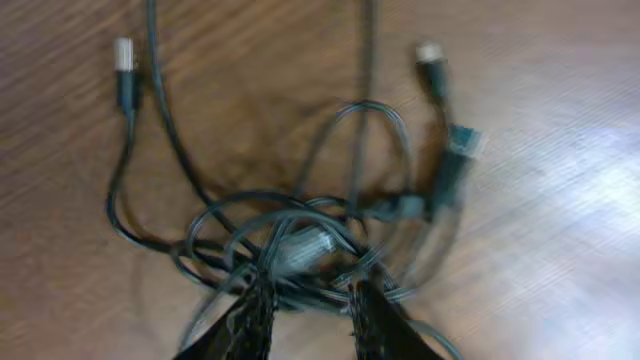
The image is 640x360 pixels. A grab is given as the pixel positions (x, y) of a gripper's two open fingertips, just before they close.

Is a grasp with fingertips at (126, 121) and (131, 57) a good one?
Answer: No

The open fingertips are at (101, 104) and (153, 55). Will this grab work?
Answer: No

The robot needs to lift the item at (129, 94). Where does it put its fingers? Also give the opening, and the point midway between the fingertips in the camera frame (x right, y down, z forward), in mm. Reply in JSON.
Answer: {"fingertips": [[70, 70], [185, 87]], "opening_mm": 52, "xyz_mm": [-89, -47, 150]}

